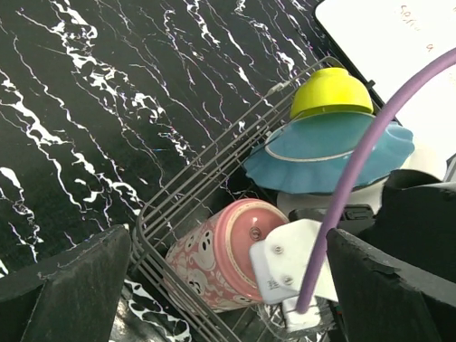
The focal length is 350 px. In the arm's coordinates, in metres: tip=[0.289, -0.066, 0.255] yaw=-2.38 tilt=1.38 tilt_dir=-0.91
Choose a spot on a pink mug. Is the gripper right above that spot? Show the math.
Pink mug: at (210, 258)
Spot straight below the gripper: (113, 316)
Gap right in the image: about 0.044 m
Gap up in the image: about 0.030 m
Image right, in the arm's axes = (cos(yaw), sin(yaw)) = (cos(-2.38), sin(-2.38)) = (-0.724, -0.690)
Image up, in the arm's axes = (-sin(yaw), cos(yaw)) = (0.690, -0.724)
Move = gap right * image right + gap up * image up = 0.044 * (-0.724, -0.690) + 0.030 * (0.690, -0.724) = (-0.011, -0.052) m
New position = tip + move = (0.289, -0.066) + (-0.011, -0.052) = (0.278, -0.118) m
Length of the move = sqrt((-0.011)^2 + (-0.052)^2) = 0.053 m
Lined up (within 0.02 m)? 0.053 >= 0.02, so no
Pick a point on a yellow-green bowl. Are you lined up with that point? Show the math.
Yellow-green bowl: at (330, 90)
Spot straight below the gripper: (113, 316)
Gap right in the image: about 0.202 m
Gap up in the image: about 0.276 m
Image right, in the arm's axes = (cos(yaw), sin(yaw)) = (cos(-2.38), sin(-2.38)) = (-0.724, -0.690)
Image up, in the arm's axes = (-sin(yaw), cos(yaw)) = (0.690, -0.724)
Move = gap right * image right + gap up * image up = 0.202 * (-0.724, -0.690) + 0.276 * (0.690, -0.724) = (0.044, -0.339) m
New position = tip + move = (0.289, -0.066) + (0.044, -0.339) = (0.333, -0.405) m
Length of the move = sqrt(0.044^2 + (-0.339)^2) = 0.342 m
Lined up (within 0.02 m)? 0.342 >= 0.02, so no
